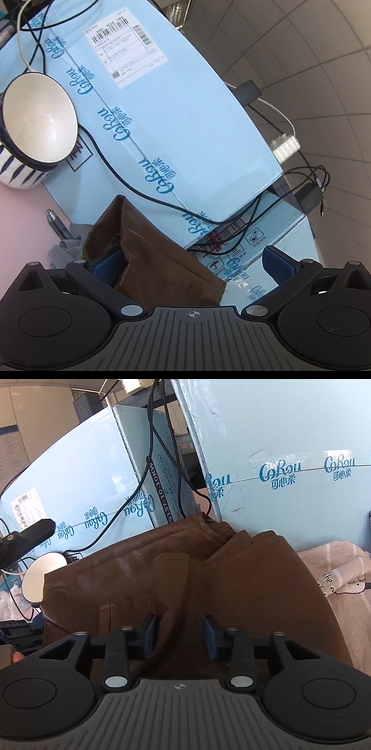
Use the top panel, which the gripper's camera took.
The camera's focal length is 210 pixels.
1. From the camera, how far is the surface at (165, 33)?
I'd estimate 23.0 cm.
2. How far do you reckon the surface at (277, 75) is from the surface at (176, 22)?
Roughly 194.9 cm.
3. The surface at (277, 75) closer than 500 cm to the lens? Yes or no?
Yes.
